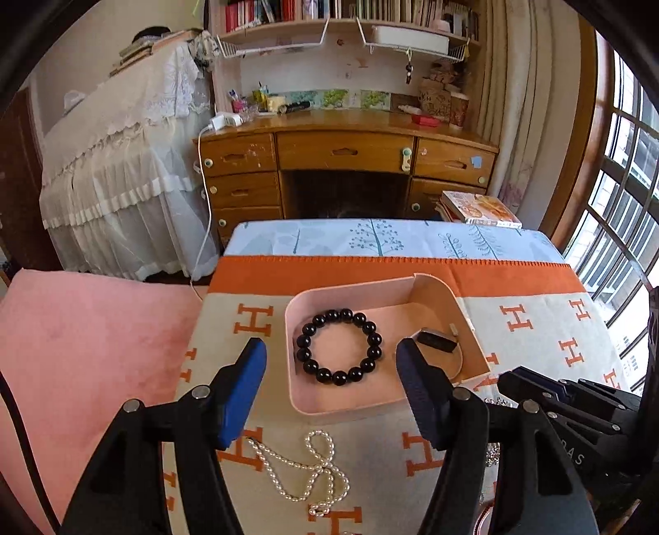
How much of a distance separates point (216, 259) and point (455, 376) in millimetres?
1235

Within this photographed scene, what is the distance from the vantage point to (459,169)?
799 mm

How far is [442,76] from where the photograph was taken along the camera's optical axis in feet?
2.777

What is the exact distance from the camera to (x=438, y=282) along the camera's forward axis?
0.859 feet

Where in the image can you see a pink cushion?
[82, 350]

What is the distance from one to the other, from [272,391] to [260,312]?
10.2 cm

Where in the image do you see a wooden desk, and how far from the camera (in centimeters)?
(346, 152), 81.8 centimeters

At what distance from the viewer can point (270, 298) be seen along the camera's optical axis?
0.312 meters

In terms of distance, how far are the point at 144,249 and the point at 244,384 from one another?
1365 millimetres

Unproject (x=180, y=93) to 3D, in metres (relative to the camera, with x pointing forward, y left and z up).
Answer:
(0.709, 0.620, 0.780)

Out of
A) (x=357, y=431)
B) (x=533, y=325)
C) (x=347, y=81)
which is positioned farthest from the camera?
(x=347, y=81)

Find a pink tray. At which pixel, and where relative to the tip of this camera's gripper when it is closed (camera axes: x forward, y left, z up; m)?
(354, 286), offset (0.133, -0.028, 0.027)

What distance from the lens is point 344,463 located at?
179mm

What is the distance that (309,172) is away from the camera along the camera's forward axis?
1.154 meters

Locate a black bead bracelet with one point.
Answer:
[340, 348]

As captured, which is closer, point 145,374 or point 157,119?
point 145,374

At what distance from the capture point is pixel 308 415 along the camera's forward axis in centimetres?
17.3

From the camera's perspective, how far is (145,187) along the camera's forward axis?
811 mm

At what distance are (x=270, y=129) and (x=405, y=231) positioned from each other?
662mm

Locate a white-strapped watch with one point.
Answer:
[437, 340]

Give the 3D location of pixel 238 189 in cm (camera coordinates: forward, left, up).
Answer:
(94.5, 36.7, 36.9)

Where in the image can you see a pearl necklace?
[304,470]

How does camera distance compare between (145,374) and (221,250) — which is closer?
(145,374)
